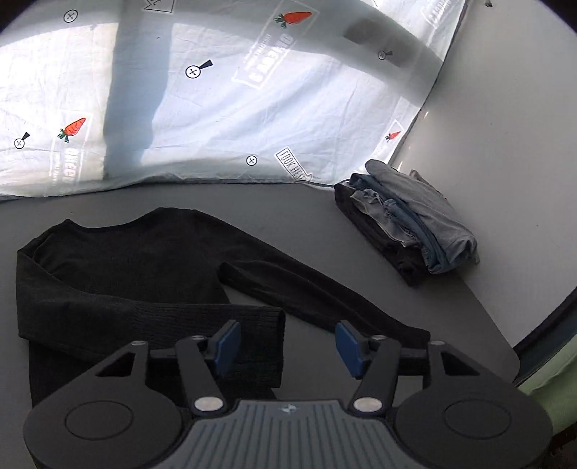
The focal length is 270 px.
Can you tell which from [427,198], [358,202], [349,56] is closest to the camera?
[349,56]

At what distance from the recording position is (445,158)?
697 millimetres

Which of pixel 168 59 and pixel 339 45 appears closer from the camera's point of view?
pixel 168 59

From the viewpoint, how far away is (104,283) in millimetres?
342

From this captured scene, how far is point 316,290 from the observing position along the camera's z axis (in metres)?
0.466

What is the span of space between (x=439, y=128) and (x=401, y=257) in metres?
0.478

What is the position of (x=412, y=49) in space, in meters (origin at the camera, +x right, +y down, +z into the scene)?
(0.348, -0.594, 0.516)

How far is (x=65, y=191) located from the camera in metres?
0.435

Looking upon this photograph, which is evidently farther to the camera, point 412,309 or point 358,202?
point 358,202

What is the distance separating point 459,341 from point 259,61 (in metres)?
0.744

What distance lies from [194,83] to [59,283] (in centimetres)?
42.8

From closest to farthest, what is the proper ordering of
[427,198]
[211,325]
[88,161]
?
[211,325] → [88,161] → [427,198]

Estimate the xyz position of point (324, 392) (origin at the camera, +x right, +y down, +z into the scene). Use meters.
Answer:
(0.052, 0.185, 0.350)

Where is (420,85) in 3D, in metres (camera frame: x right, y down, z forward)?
(0.405, -0.539, 0.620)

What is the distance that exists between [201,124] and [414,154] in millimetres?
684

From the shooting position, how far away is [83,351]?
171mm

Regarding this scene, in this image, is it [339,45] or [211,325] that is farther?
[339,45]

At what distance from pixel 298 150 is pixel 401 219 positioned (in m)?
0.326

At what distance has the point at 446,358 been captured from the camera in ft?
0.268

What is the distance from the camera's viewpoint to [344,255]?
0.595 meters

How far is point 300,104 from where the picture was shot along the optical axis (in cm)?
57.2

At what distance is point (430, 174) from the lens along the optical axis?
75.9 cm

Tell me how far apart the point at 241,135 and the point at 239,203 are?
16.5cm
